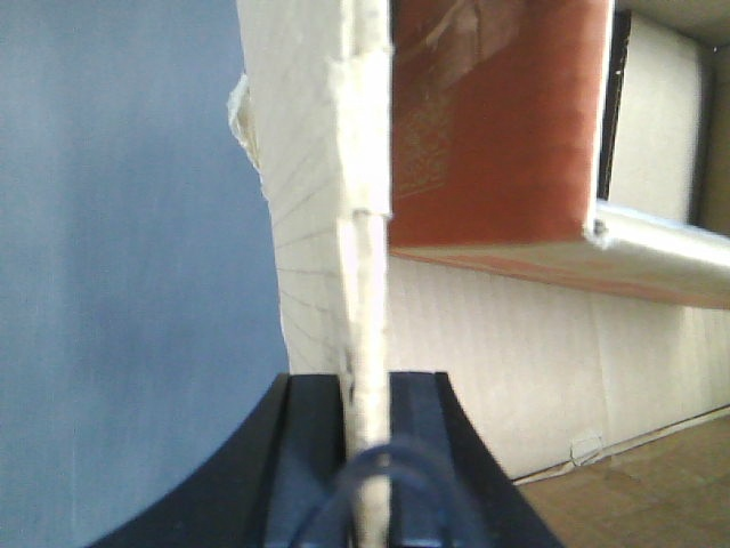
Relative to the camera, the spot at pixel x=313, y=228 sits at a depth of 0.111 m.
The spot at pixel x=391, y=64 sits 0.283 m from the camera.
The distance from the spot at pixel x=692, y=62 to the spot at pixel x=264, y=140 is 0.272 m.
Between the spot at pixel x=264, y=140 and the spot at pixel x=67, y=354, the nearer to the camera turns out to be the spot at pixel x=264, y=140.
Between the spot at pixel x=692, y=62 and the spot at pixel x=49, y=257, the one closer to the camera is the spot at pixel x=692, y=62.
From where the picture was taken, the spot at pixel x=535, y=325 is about 0.295 m away.
